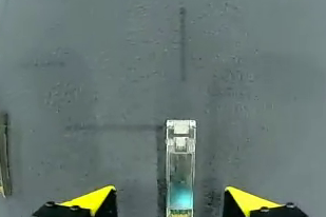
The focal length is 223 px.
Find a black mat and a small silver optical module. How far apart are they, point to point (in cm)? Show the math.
Black mat: at (184, 41), depth: about 11.9 cm
Small silver optical module: at (182, 173), depth: about 11.2 cm
Difference in the image plane: about 7.1 cm
Depth difference = 11.9 - 11.2 = 0.7 cm
Total distance = sqrt(difference in the image plane^2 + depth difference^2) = sqrt(7.1^2 + 0.7^2) = 7.1 cm
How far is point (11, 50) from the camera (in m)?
0.12
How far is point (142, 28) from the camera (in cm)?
11.9
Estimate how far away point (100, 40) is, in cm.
11.8
